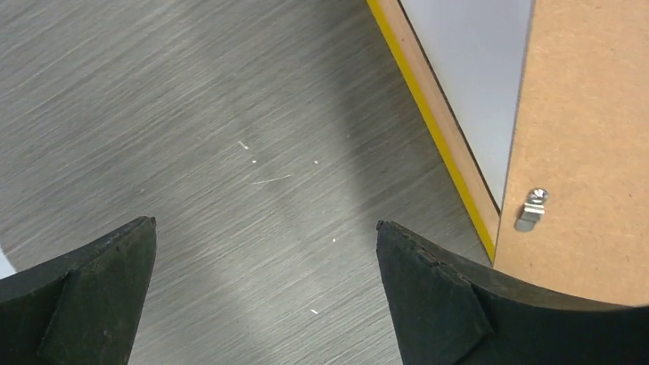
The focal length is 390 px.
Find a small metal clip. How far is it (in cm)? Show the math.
Position in the image: (532, 210)
Endpoints: (523, 231), (542, 189)
Size in the image = √((542 − 523)² + (231 − 189)²) = 46 px
Physical size ≈ 2.0 cm
Depth = focal length × physical size / size in the image = 390 × 2.0 / 46 = 17.0 cm
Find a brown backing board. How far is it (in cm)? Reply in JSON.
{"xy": [579, 156], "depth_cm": 14.9}
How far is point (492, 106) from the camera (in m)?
0.341
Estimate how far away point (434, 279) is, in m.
0.096
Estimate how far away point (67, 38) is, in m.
0.341
